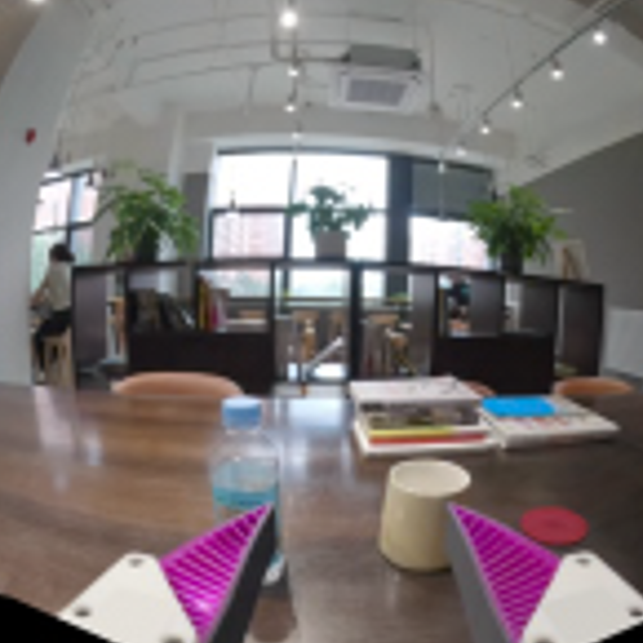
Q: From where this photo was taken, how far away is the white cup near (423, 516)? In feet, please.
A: ~1.0 ft
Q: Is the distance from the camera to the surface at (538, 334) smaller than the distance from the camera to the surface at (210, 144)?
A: Yes
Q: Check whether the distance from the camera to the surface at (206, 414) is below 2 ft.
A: No
